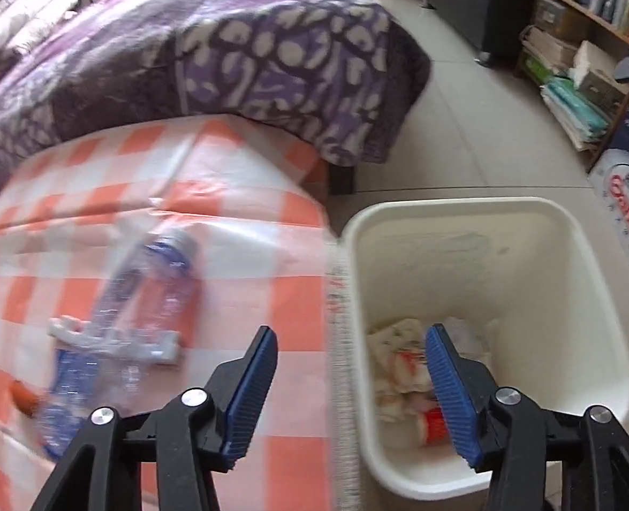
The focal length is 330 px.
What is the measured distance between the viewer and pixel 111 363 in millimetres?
200

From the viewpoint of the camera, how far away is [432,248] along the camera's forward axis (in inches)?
11.86

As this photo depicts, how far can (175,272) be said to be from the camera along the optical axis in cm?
24.9

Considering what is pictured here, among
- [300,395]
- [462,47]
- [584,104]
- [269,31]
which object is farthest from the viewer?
[462,47]

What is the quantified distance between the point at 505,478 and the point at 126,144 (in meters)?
0.458

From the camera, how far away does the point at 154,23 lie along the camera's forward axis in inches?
15.57

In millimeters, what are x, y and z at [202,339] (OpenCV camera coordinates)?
(-80, 59, 220)

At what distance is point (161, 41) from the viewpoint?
0.350 meters

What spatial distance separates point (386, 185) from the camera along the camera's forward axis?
621mm

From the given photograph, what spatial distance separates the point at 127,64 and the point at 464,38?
4.103 ft

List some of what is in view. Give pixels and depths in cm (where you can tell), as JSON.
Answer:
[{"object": "purple blanket", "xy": [197, 52], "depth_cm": 35.4}, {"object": "cream trash bin", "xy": [599, 305], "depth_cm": 19.9}, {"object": "crushed clear plastic bottle", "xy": [144, 305]}, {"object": "orange checked cloth", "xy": [261, 230], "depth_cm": 27.0}]

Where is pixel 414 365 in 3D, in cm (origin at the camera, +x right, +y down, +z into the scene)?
(12.5, 14.2, 39.1)

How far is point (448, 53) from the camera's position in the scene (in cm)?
94.1

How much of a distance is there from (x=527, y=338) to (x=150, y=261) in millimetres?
398

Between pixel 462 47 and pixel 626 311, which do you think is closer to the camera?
pixel 626 311

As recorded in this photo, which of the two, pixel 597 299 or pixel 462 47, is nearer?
pixel 597 299

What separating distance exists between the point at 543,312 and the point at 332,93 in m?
0.346

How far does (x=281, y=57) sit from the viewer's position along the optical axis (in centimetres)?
35.5
